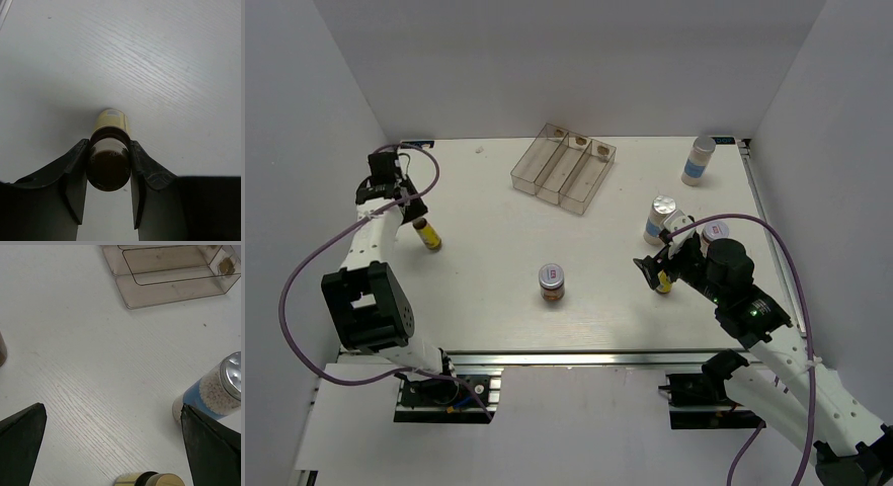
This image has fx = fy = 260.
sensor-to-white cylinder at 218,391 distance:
11 in
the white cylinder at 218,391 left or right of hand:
right
